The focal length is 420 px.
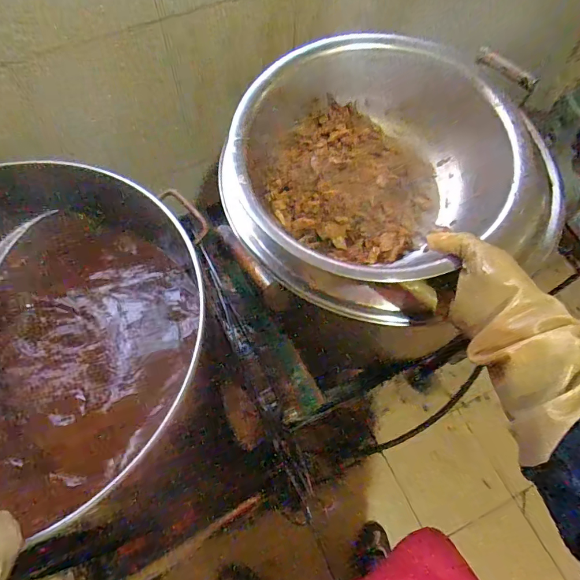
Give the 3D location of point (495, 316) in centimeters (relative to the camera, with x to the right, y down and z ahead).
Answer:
(18.7, 2.5, 37.9)

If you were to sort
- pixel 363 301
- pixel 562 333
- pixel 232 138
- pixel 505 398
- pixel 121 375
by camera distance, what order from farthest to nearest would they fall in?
pixel 121 375 → pixel 363 301 → pixel 232 138 → pixel 505 398 → pixel 562 333

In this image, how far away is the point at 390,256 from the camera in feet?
1.76

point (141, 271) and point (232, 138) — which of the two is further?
point (141, 271)

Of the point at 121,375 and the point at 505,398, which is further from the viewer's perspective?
the point at 121,375

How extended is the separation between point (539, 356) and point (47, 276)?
2.283 feet

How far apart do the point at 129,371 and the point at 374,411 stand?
44.1cm

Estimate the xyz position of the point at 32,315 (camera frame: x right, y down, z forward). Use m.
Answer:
(-0.403, 0.040, 0.653)

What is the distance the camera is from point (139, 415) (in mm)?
604

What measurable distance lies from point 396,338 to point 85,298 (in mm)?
528

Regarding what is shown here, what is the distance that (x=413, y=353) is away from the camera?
720mm

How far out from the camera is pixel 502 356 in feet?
1.19

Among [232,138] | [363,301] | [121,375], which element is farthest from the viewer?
[121,375]

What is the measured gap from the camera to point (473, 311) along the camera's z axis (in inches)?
15.54

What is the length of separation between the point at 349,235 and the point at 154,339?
0.34 metres

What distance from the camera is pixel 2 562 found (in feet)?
1.06

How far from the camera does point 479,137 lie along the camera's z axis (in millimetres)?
543

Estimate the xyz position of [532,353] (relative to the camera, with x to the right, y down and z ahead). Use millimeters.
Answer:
(203, 53, 347)

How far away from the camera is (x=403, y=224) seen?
555 mm

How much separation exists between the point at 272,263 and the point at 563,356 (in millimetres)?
355

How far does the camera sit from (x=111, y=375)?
0.63m

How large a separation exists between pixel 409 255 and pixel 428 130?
0.600ft

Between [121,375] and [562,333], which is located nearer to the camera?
[562,333]
